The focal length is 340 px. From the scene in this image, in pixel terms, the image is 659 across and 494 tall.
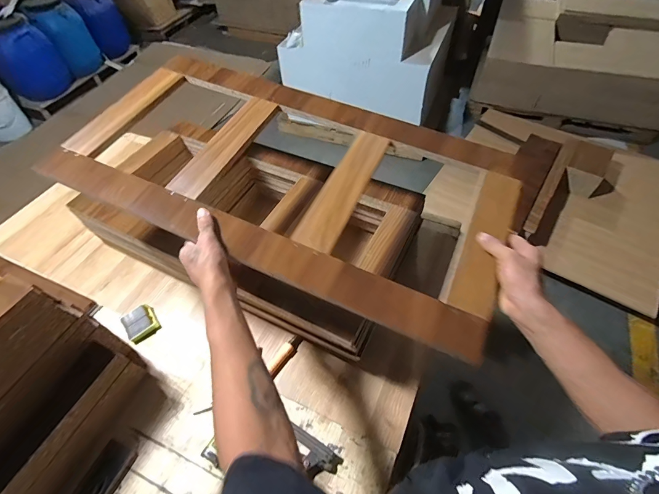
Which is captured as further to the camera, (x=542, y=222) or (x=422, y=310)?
(x=542, y=222)

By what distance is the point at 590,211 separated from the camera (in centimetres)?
191.3

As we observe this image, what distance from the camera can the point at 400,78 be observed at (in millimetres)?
2135

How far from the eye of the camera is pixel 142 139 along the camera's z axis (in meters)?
1.254

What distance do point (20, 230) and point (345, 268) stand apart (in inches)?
42.52

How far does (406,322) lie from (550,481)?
0.748ft

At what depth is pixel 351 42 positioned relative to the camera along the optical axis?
205.9 cm

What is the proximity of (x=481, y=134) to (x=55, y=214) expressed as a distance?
249.4cm

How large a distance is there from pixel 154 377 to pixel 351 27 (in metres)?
2.084

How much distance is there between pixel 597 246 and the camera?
1.790 meters

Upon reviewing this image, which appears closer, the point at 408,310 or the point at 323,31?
the point at 408,310

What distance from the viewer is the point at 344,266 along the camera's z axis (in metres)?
0.483

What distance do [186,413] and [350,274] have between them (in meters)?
0.465

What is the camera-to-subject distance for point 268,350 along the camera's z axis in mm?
727

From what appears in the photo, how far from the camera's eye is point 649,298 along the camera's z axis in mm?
1615

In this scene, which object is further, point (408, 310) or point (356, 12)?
point (356, 12)

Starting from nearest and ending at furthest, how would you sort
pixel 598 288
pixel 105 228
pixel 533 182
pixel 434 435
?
pixel 105 228 → pixel 434 435 → pixel 598 288 → pixel 533 182

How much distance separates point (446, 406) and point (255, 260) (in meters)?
1.267

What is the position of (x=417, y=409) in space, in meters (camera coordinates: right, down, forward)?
(0.362, 0.665, 1.408)

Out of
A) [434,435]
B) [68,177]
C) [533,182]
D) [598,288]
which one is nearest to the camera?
[68,177]

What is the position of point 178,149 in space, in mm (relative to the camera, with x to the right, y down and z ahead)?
(-439, -283, 1001)

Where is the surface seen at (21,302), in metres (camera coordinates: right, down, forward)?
(-0.437, 0.078, 0.488)

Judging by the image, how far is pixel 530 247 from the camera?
485mm
